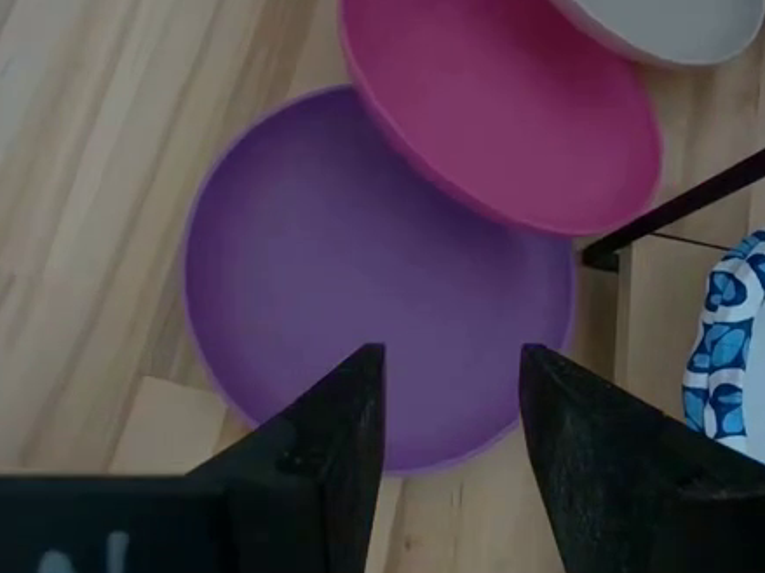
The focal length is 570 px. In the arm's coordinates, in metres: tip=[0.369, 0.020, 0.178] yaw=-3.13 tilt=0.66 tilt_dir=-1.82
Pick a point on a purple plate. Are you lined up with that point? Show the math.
Purple plate: at (340, 262)
Going straight down, the gripper lands at: (362, 419)
Error right in the picture ~ -0.014 m
Error up in the picture ~ 0.078 m
Picture right, in the arm's axes = (cos(yaw), sin(yaw)) = (cos(-3.13), sin(-3.13)) = (-1.000, -0.012)
Picture up, in the arm's axes = (-sin(yaw), cos(yaw)) = (0.012, -1.000)
Move = error right * picture right + error up * picture up = -0.014 * (-1.000, -0.012) + 0.078 * (0.012, -1.000) = (0.015, -0.078) m
New position = tip + move = (0.369, 0.020) + (0.015, -0.078) = (0.384, -0.058) m
Distance to move = sqrt(0.015**2 + (-0.078)**2) = 0.079 m
Lined up (within 0.02 m)? 0.079 >= 0.02, so no
